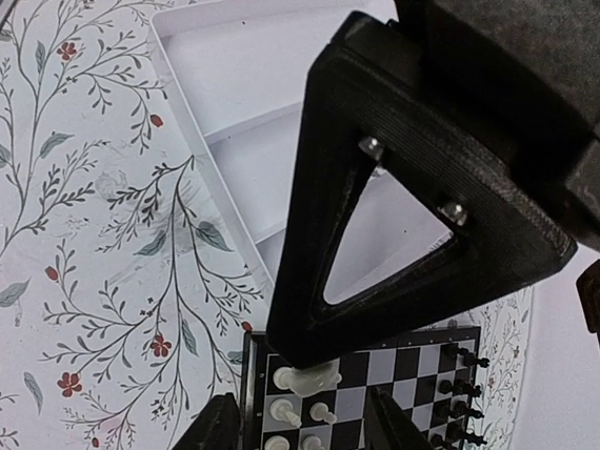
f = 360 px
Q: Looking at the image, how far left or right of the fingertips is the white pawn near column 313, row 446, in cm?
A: right 1.4 cm
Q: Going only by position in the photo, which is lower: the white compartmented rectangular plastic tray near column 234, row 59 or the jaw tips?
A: the jaw tips
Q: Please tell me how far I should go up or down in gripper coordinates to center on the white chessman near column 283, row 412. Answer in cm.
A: down 14.5 cm
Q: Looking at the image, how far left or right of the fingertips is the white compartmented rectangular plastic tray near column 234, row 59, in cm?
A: left 5.1 cm
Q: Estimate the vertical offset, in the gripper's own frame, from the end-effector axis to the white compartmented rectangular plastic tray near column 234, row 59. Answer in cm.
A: up 9.6 cm
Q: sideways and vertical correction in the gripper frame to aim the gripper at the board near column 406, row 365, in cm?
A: right 10.5 cm, then down 16.4 cm
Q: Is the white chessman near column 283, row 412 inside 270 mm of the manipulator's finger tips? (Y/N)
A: Y
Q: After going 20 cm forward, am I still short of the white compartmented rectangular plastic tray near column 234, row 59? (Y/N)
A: Y
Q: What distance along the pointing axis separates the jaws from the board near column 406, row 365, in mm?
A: roughly 162 mm
